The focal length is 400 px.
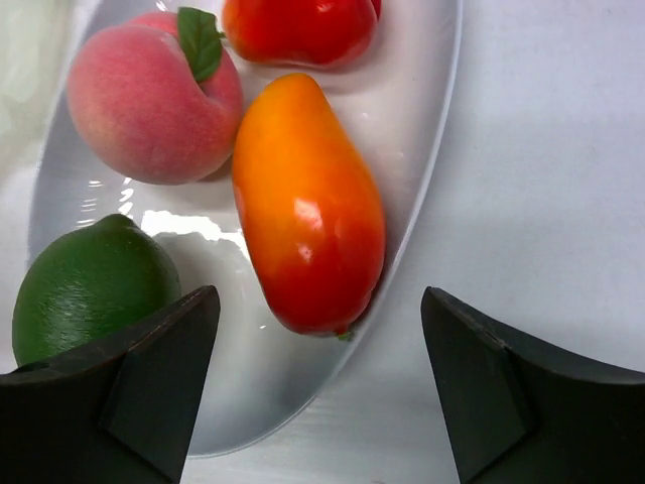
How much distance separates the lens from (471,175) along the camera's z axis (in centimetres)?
18.7

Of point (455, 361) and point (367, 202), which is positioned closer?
point (455, 361)

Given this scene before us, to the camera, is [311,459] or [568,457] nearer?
[568,457]

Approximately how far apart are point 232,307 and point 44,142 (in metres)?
0.132

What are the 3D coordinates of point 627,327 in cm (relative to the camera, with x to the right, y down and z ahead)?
(13.5, 3.8, 17.2)

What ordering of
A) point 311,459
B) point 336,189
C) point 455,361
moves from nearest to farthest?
1. point 455,361
2. point 336,189
3. point 311,459

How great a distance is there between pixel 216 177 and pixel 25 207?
0.123m

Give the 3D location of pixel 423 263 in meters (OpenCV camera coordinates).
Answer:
(0.049, 0.011, 0.187)

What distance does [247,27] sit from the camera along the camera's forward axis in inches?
6.89

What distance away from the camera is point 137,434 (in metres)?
0.086

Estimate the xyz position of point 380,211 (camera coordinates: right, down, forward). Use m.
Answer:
(0.024, -0.011, 0.156)

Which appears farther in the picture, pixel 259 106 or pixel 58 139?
pixel 58 139

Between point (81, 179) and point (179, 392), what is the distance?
15.7cm

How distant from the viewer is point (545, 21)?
7.41 inches

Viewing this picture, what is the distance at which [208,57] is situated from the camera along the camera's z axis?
15.9 centimetres

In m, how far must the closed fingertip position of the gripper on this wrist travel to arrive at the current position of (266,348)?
0.048

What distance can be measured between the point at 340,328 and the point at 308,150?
7.0 centimetres

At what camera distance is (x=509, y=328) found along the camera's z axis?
0.326 feet

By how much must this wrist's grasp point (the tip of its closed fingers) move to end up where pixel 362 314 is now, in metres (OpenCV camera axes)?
(0.019, 0.011, 0.022)

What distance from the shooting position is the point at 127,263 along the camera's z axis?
153 mm

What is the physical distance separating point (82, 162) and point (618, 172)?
0.268 meters

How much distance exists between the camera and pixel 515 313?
18.0 centimetres

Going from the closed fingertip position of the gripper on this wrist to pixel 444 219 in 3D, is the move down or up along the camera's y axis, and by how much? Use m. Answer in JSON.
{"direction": "up", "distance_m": 0.031}

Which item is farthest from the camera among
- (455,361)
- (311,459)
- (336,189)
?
(311,459)

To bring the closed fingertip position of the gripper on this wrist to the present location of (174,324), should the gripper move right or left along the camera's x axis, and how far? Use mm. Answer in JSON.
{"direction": "left", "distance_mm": 39}

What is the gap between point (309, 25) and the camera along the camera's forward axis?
0.542 ft

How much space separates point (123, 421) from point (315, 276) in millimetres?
78
